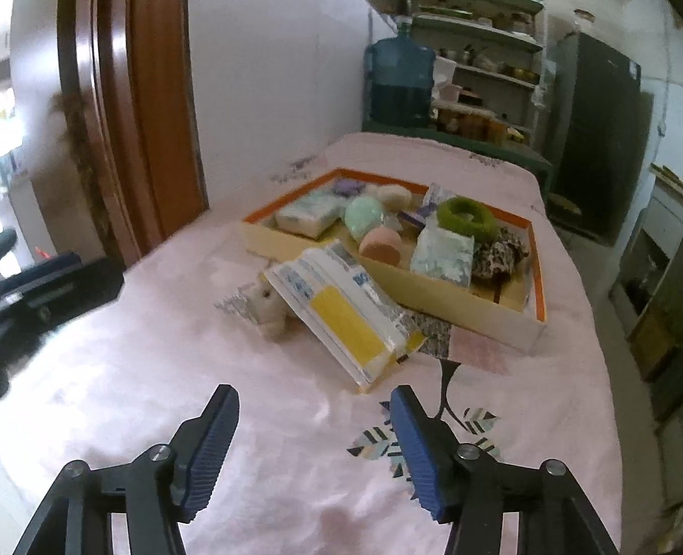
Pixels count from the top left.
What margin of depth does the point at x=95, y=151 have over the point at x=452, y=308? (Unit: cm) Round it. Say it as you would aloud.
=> seven centimetres
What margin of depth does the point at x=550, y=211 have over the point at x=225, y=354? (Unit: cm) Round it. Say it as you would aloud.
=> one hundred thirty-nine centimetres
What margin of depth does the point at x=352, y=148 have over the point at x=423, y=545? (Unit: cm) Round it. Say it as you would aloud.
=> sixty-one centimetres
